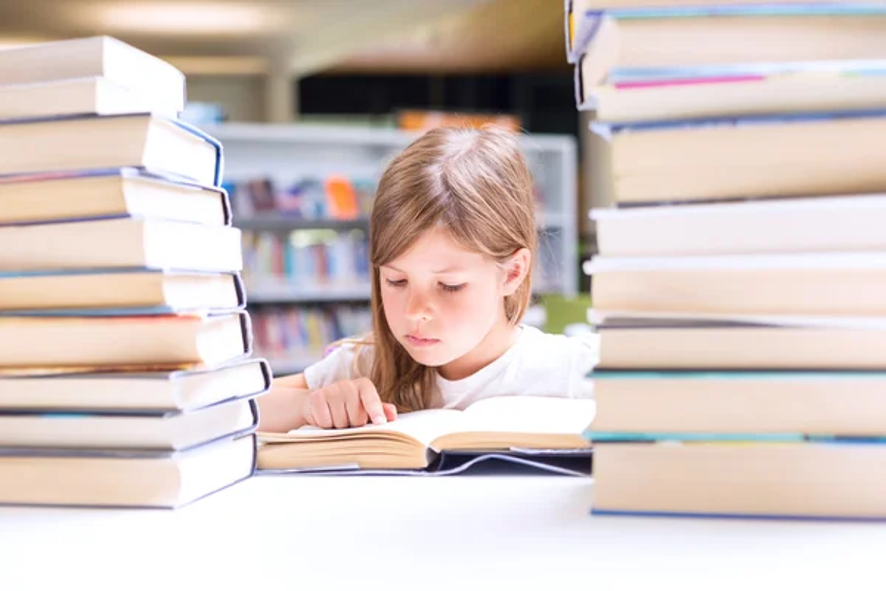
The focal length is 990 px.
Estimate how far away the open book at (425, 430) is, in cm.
87.1
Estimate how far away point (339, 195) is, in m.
4.953
